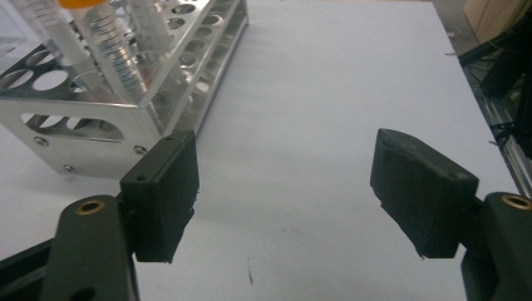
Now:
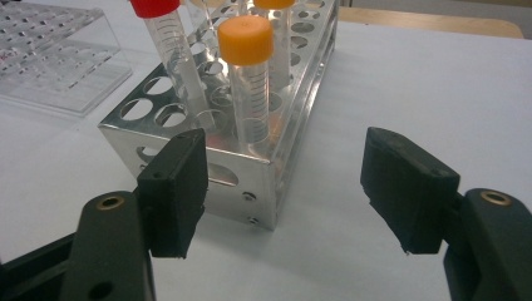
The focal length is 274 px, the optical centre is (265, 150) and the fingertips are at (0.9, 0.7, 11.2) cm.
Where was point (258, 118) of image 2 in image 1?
[121, 66]
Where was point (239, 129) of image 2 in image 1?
[109, 82]
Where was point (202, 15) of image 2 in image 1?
out of view
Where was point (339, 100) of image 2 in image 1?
[250, 68]
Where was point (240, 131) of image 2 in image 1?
[111, 83]
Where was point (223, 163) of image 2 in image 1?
[101, 117]
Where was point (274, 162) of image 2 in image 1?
[146, 108]
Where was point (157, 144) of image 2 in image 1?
[36, 108]
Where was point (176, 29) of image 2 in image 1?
out of view
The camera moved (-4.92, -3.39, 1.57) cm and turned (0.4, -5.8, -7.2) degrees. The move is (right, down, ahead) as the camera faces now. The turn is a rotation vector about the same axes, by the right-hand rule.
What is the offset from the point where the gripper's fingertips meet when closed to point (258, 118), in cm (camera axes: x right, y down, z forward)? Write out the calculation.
In image 1: (121, 66)
Lens distortion: small
Corrected for the turn = (121, 66) rotated by (-0.4, 5.8, 7.2) degrees = (166, 57)
Parallax in x = 166 - 258 = -92 px
Pixels from centre = 166 - 265 = -99 px
Depth = (focal length * move right - pixels from centre * move ahead) / parallax = (274 * (-4.92) - (-99) * 1.57) / (-92) = (-1348.08 - (-155.43)) / (-92) = -1192.65 / (-92) = 13.0 cm
Right of the camera = (x - centre x) * depth / focal length = (258 - 265) * 13.0 / 274 = -0.3 cm
Down from the camera = (y - centre y) * depth / focal length = (118 - 150) * 13.0 / 274 = -1.5 cm
From the fingertips = (right, down, depth) - fingertips = (-0.3, -1.5, 13.0) - (0.9, 0.7, 11.2) = (-1.2, -2.2, 1.8) cm
Between the fingers? no
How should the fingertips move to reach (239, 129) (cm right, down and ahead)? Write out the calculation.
In image 1: (109, 82)
Lens distortion: small
Corrected for the turn = (109, 82) rotated by (-0.4, 5.8, 7.2) degrees = (153, 71)
Parallax in x = 153 - 239 = -86 px
Pixels from centre = 153 - 265 = -112 px
Depth = (focal length * move right - pixels from centre * move ahead) / parallax = (274 * (-4.92) - (-112) * 1.57) / (-86) = (-1348.08 - (-175.84)) / (-86) = -1172.24 / (-86) = 13.6 cm
Right of the camera = (x - centre x) * depth / focal length = (239 - 265) * 13.6 / 274 = -1.3 cm
Down from the camera = (y - centre y) * depth / focal length = (129 - 150) * 13.6 / 274 = -1.0 cm
From the fingertips = (right, down, depth) - fingertips = (-1.3, -1.0, 13.6) - (0.9, 0.7, 11.2) = (-2.2, -1.7, 2.4) cm
Between the fingers? no
